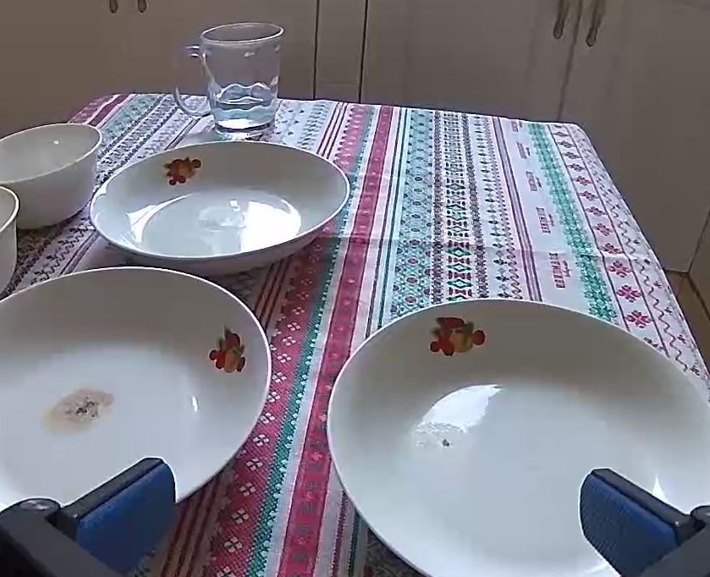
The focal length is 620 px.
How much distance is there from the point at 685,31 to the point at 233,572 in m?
1.17

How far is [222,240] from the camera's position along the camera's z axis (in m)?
0.43

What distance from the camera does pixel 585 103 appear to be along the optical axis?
43.49 inches

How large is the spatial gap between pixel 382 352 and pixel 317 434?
0.165 feet

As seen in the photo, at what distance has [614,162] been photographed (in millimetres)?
1165

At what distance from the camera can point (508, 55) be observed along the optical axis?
1.08 m

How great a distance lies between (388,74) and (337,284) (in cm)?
83.5

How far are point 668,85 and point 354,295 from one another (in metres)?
0.98

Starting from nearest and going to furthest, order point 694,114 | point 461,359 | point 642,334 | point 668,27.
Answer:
point 461,359
point 642,334
point 668,27
point 694,114

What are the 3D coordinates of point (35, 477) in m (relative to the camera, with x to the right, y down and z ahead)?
(-0.148, 0.085, 0.254)

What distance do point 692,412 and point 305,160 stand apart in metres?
0.33

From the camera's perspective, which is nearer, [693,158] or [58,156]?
[58,156]

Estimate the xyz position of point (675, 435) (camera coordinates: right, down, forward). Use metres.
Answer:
(0.154, 0.069, 0.269)

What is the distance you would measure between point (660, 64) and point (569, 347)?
96.2cm

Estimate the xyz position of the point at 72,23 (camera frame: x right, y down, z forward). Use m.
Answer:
(-0.570, -0.539, 1.101)

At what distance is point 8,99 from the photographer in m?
1.20

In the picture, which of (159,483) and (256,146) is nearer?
(159,483)

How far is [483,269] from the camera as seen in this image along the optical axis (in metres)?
0.42

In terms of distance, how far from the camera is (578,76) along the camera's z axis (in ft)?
3.53

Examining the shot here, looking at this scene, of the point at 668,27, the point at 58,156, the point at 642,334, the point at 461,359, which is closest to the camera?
the point at 461,359

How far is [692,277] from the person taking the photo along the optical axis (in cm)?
125.9

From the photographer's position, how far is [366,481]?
24.4 cm

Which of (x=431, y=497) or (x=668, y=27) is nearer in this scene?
(x=431, y=497)
